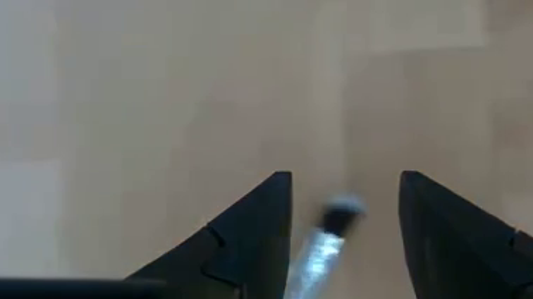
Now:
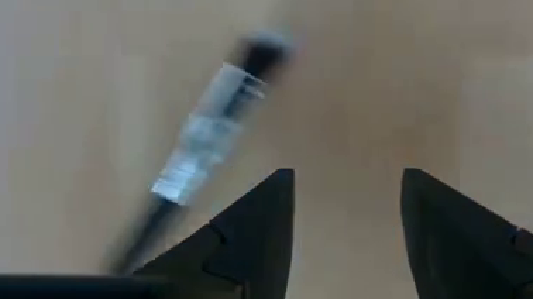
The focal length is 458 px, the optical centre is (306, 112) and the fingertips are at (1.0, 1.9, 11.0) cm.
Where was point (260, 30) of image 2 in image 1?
[334, 196]
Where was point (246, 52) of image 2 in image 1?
[327, 215]
